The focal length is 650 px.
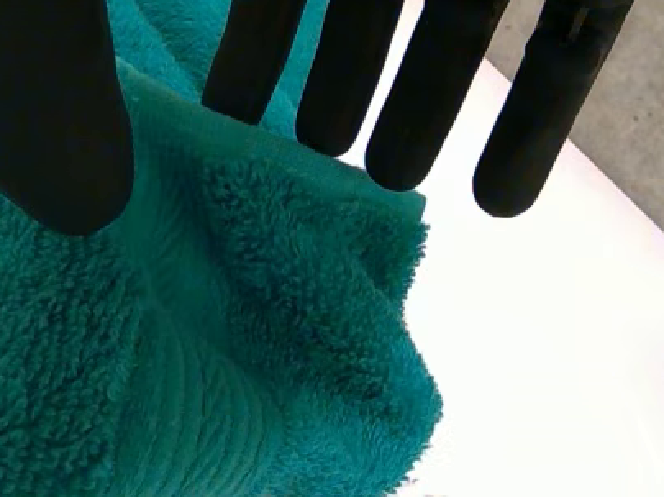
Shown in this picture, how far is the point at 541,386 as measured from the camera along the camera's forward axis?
289mm

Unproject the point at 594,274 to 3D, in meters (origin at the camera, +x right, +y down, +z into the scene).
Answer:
(0.168, 0.017, 0.425)

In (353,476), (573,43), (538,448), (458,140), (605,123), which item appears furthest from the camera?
(605,123)

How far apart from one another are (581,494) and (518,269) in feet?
0.440

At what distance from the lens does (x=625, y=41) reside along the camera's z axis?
62.1 centimetres

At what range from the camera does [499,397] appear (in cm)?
26.4

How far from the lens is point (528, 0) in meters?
0.664

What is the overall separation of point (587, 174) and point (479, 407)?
411 millimetres

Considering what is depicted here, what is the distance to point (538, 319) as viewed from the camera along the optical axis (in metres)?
0.332

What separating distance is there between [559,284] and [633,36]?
0.360 metres

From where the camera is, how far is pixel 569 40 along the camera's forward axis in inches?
4.97

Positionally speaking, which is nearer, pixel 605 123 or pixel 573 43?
pixel 573 43

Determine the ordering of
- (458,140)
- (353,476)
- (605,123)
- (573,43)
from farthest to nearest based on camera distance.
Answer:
1. (605,123)
2. (458,140)
3. (353,476)
4. (573,43)

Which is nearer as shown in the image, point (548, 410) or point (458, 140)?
point (548, 410)

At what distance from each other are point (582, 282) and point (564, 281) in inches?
1.00

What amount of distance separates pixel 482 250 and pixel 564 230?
12.8 centimetres

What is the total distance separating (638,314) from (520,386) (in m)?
0.185

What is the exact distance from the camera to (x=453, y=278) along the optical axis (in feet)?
1.009

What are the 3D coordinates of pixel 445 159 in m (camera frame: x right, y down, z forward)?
(0.069, -0.055, 0.404)

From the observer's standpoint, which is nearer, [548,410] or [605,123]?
[548,410]

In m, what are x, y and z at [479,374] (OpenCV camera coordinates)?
(0.059, 0.051, 0.267)

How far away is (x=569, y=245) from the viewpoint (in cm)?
43.4

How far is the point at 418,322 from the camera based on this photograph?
266 mm
